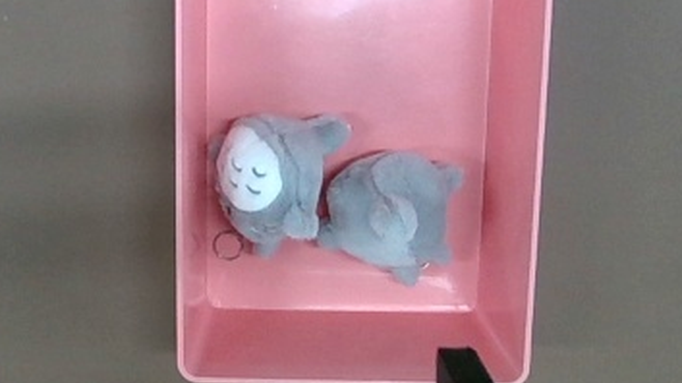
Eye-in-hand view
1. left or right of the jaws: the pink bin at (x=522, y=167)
right
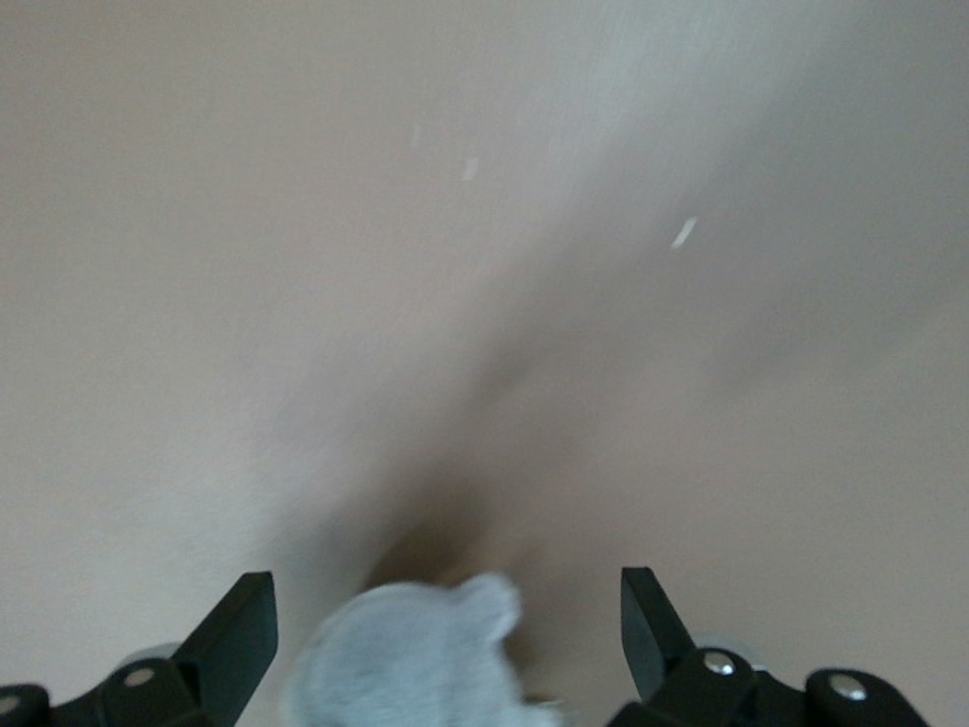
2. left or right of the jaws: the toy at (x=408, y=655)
left
